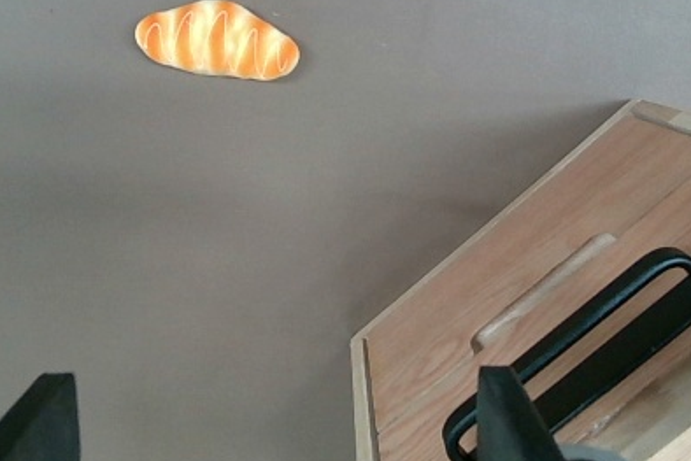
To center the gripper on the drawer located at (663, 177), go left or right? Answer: Right
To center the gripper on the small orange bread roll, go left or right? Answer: Left
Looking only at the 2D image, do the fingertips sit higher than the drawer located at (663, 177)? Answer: No
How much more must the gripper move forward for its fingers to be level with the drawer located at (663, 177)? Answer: 29.5 cm
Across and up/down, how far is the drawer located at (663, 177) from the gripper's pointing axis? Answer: 24.5 cm right / 2.9 cm down
